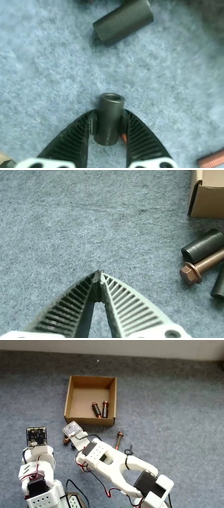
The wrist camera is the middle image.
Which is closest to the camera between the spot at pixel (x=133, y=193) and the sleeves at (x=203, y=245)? The sleeves at (x=203, y=245)
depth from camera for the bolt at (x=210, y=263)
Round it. 17 cm
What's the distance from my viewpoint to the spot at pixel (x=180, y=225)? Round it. 20 cm
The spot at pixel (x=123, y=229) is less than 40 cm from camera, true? Yes
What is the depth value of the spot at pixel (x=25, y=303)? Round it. 20 cm
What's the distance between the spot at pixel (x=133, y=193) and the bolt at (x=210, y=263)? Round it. 11 cm
